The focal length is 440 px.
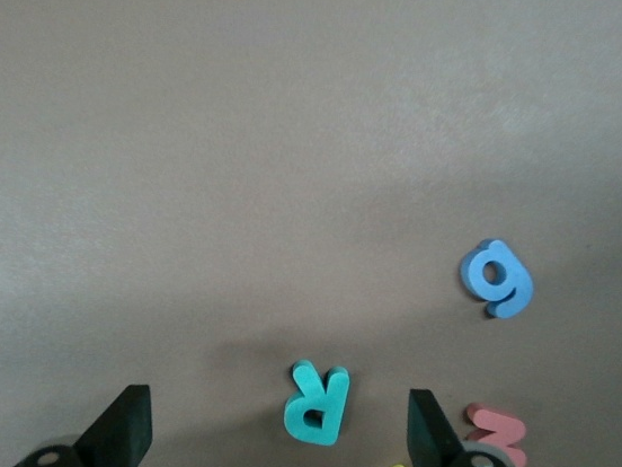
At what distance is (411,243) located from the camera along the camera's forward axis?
0.649ft

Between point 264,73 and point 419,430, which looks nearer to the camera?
point 419,430

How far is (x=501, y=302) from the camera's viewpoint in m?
0.193

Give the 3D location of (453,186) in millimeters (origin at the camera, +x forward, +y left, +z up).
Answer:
(198, -64, 21)

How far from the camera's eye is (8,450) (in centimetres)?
19.0

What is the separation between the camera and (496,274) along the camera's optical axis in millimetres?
199

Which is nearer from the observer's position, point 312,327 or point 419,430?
point 419,430

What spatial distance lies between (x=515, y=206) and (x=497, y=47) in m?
0.072

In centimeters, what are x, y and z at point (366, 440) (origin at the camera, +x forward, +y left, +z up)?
(19.9, -2.6, -9.6)

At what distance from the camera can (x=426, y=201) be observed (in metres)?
0.198

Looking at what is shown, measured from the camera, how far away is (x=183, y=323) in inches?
7.61

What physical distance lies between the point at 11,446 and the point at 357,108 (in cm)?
21.6

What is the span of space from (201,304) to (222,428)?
2.28 inches

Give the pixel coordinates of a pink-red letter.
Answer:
(498, 432)

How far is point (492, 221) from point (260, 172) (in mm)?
107

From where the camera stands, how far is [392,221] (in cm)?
19.7

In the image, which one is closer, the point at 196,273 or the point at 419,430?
the point at 419,430

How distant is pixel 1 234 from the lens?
0.188 metres
